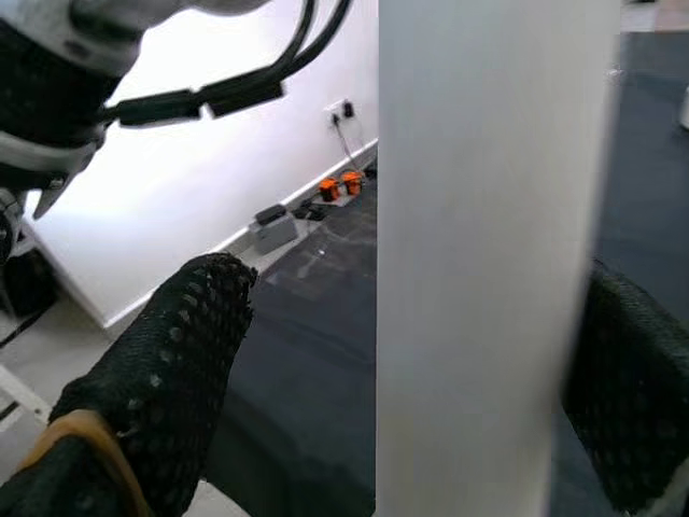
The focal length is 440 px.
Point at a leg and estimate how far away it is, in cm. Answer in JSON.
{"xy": [484, 259], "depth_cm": 6.4}
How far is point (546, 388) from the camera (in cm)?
7.2
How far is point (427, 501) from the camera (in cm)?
8.0
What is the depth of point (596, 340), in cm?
7.0
